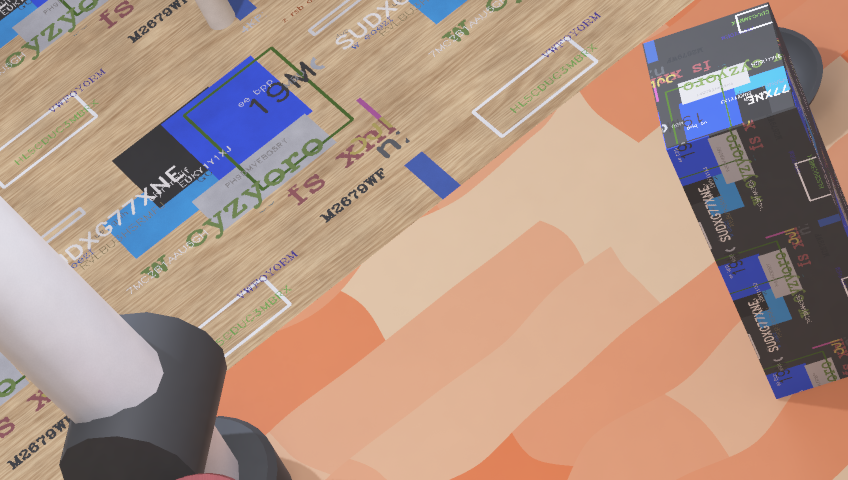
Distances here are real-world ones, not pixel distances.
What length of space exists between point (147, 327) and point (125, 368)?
0.046 m

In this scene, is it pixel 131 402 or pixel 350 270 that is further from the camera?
pixel 350 270

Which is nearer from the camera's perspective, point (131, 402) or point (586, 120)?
point (131, 402)

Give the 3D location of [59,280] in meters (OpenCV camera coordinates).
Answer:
(-0.185, 0.021, 1.781)

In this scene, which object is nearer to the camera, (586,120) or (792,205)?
(792,205)

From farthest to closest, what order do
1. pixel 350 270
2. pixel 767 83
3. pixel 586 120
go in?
pixel 350 270, pixel 586 120, pixel 767 83

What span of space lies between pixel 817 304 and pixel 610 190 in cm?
22.0

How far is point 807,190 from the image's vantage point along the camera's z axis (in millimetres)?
1743

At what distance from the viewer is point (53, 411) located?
317.9 cm

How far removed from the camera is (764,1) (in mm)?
2049

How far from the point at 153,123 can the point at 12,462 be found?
398 millimetres

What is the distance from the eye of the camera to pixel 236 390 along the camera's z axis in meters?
1.995

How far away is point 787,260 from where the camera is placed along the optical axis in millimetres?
1780

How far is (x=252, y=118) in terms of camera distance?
3.335 m

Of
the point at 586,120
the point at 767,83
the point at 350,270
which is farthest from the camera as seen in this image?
the point at 350,270

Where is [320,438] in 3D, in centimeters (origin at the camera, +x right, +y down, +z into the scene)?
(-5.8, 11.0, 195.0)

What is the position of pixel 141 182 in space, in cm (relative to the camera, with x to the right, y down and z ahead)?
(-26.8, -5.5, 333.0)

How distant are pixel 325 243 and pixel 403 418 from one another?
1264mm

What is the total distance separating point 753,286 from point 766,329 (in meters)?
0.035

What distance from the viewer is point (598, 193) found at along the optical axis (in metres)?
1.997

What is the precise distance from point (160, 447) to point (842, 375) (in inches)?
14.20

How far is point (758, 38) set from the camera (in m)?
1.736

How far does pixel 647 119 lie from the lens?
6.628 ft
